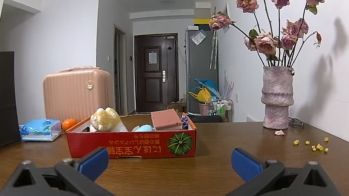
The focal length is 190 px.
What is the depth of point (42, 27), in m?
2.794
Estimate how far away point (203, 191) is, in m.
0.298
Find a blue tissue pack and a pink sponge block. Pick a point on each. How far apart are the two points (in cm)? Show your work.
Blue tissue pack: pixel (39, 129), depth ≈ 52.8 cm
Pink sponge block: pixel (166, 120), depth ≈ 50.2 cm
Gap across the image ≈ 43.8 cm
Depth gap = 52.8 - 50.2 = 2.6 cm
Total distance = √(gap across the image² + depth gap²) = √(43.8² + 2.6²) = 43.9 cm
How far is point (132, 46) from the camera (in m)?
4.905
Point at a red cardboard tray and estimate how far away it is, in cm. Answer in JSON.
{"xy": [132, 145], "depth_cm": 43.5}
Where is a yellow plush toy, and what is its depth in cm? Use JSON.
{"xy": [105, 119], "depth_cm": 45.8}
